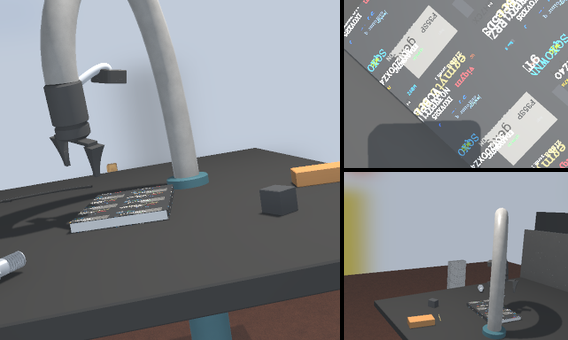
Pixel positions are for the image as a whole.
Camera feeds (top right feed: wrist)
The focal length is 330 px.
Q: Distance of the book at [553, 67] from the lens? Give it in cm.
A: 19.6
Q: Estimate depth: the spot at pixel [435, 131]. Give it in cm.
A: 21.8
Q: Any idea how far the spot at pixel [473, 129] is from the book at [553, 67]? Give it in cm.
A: 6.4
